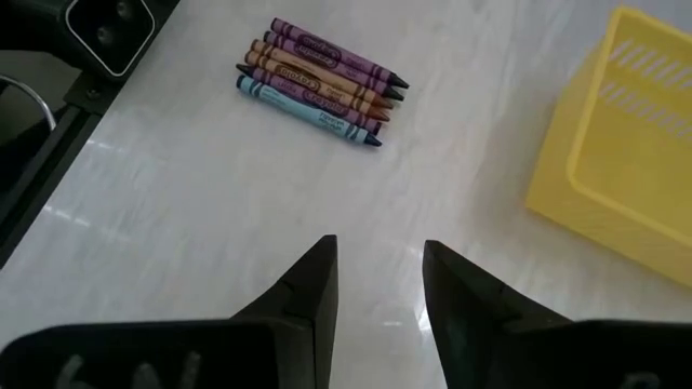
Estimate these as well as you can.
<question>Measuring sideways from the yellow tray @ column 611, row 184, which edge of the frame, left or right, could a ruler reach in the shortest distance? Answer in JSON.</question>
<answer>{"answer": "right"}</answer>
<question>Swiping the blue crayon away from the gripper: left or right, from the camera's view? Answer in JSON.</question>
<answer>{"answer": "left"}</answer>
